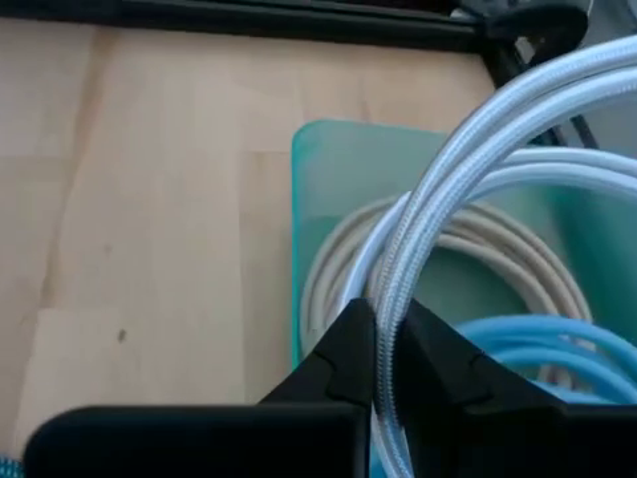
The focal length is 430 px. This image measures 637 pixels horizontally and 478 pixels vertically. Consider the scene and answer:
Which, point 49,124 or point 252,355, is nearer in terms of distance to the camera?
point 252,355

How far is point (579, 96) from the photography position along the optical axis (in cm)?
8.8

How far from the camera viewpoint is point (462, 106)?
0.305 meters

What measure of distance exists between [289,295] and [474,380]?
0.510ft

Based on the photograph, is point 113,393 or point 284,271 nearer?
point 113,393

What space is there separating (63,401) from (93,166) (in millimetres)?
119

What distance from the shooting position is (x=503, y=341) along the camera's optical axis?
6.15 inches

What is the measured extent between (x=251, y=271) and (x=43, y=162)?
12.4 cm

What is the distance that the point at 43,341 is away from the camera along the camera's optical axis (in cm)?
18.5

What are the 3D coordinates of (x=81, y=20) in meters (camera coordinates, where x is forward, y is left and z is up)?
(0.281, 0.153, 0.141)

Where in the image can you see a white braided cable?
(534,120)

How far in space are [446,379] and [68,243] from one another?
0.661 ft

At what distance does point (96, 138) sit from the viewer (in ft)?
0.785

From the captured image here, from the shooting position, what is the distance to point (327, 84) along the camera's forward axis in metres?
0.292

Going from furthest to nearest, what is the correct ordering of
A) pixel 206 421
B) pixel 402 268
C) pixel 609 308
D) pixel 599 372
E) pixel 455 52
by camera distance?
pixel 455 52 > pixel 609 308 > pixel 599 372 > pixel 402 268 > pixel 206 421

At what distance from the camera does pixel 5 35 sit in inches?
10.42

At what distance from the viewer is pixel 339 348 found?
0.246 feet

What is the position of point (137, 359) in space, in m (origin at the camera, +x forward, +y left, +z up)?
(0.188, 0.079, -0.052)
